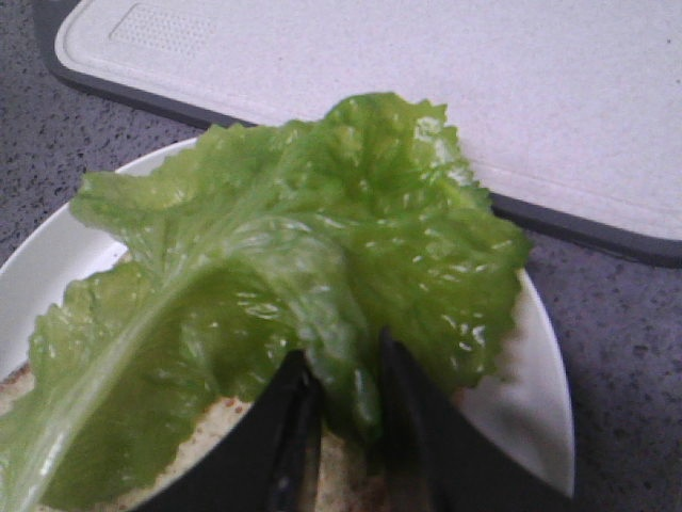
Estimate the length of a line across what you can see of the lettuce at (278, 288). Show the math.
True span: about 13.9 cm
Edges: (30, 343), (522, 236)
Apparent span = sqrt((522 - 30)^2 + (343 - 236)^2) = 504 px
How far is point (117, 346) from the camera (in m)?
0.130
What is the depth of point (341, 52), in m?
0.219
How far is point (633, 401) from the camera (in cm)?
14.7
